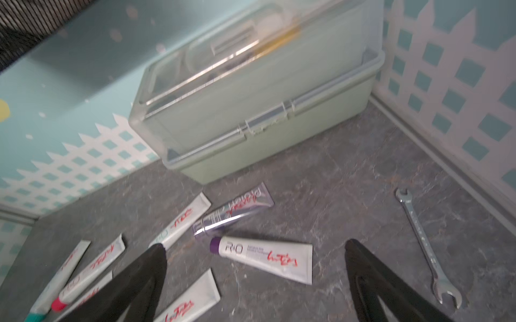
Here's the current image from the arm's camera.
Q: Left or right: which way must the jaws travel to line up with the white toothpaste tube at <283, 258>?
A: right
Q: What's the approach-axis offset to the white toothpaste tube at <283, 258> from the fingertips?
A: roughly 5.1 inches
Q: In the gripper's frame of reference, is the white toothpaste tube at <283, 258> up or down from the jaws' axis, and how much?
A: 7.0 inches down
